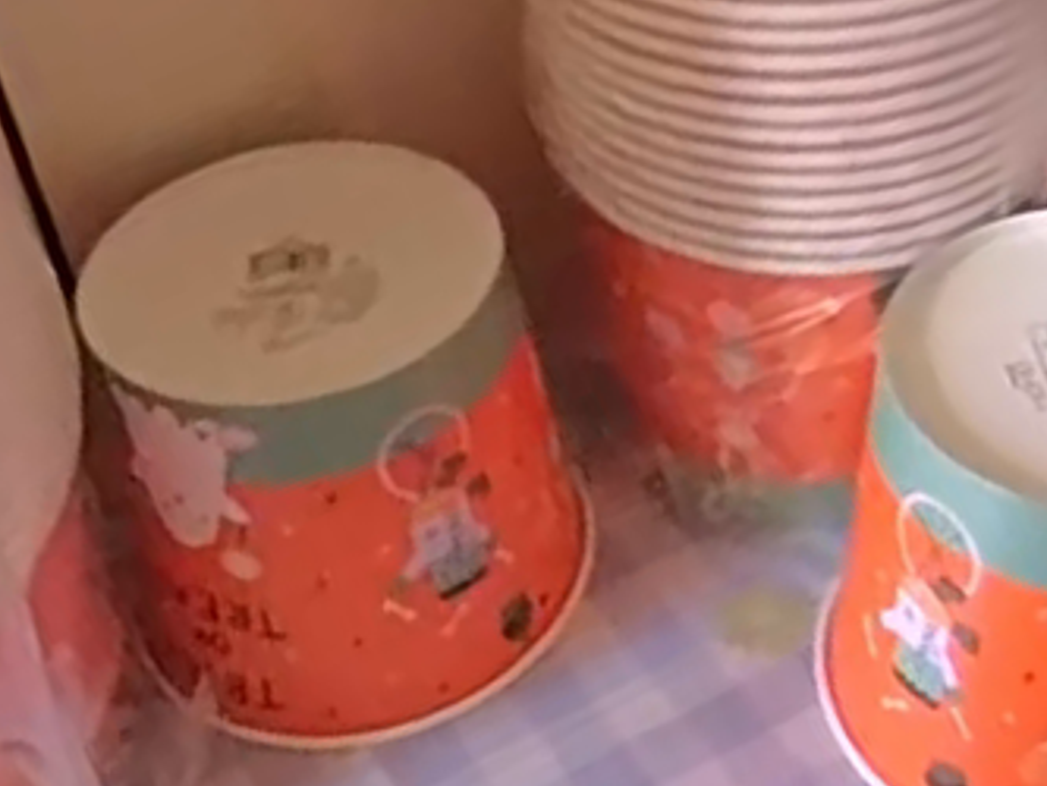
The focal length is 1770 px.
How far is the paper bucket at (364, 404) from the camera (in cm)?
58.2
